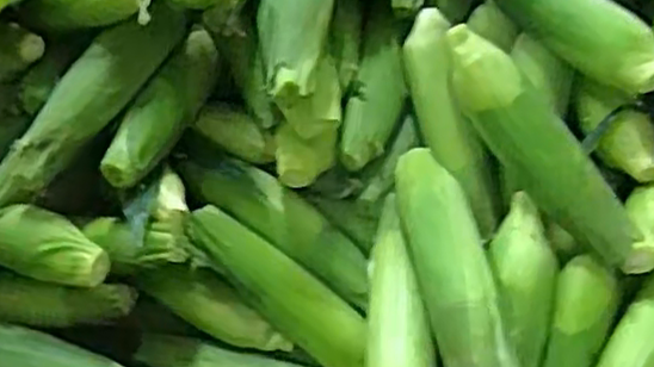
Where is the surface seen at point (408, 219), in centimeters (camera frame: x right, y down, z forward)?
(6.7, 3.0, 69.6)

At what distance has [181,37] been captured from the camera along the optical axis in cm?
73.9

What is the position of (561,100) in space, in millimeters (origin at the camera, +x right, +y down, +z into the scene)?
(205, -72, 746)

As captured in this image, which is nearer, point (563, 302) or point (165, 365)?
point (563, 302)

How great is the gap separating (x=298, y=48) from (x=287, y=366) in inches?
10.83

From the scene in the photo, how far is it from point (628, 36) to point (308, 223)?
0.990ft

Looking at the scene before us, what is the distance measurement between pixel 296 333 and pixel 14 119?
339mm

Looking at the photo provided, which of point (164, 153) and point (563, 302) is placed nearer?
point (563, 302)

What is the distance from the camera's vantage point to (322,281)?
0.707 meters

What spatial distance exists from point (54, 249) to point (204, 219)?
0.126 meters

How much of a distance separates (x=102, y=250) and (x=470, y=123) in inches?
13.00

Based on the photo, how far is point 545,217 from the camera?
0.691m

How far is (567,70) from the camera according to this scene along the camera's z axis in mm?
724

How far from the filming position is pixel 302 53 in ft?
2.146

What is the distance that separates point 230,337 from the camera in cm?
74.5

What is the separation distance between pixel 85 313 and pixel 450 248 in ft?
1.078

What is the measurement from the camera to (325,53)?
2.500ft

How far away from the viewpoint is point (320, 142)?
28.45 inches

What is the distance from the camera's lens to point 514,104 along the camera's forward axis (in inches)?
26.94

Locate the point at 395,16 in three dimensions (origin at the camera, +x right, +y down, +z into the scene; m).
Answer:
(0.064, -0.156, 0.794)
